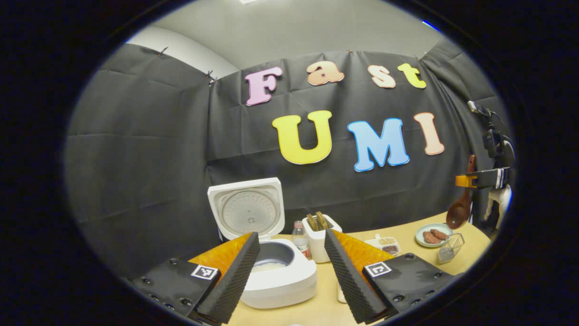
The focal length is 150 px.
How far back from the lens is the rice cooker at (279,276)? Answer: Approximately 28.5 cm.
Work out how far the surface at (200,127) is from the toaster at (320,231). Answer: Roughly 109.2 cm.
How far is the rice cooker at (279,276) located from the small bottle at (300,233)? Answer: Roughly 27.6 cm in a straight line.
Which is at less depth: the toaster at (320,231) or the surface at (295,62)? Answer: It looks like the toaster at (320,231) is nearer.
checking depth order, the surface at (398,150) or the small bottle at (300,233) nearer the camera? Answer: It's the small bottle at (300,233).
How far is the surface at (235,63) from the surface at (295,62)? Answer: ~214.3 cm
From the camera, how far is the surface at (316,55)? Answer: Estimated at 87.1 cm.
